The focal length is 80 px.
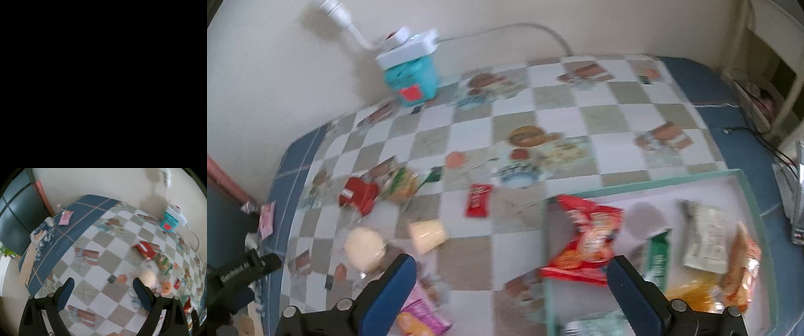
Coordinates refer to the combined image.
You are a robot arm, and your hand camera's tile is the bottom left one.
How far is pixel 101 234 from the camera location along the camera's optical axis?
0.292m

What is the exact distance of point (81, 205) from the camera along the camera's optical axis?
390mm

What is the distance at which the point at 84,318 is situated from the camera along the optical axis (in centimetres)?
18.1

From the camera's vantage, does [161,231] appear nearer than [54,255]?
No

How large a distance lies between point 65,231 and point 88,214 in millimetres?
137

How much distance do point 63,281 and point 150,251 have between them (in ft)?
0.983

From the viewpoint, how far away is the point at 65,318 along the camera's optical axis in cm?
17.7

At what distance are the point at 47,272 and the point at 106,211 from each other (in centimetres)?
38.4

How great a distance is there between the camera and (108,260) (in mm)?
251

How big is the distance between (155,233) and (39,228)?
0.574 metres

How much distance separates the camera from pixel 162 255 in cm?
22.5

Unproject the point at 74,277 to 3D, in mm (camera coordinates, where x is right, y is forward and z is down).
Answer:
(-93, 234, 67)

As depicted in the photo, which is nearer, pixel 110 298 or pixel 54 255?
pixel 110 298

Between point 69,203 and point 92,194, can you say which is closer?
point 92,194

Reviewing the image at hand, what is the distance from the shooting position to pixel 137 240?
275 millimetres

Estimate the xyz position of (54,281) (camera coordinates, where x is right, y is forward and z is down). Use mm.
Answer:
(-172, 229, 88)

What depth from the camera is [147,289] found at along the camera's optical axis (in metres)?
0.075

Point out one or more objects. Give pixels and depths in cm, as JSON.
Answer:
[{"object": "pink wrapper", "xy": [65, 217], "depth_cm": 31.0}, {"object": "bun", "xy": [149, 278], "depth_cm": 18.3}]
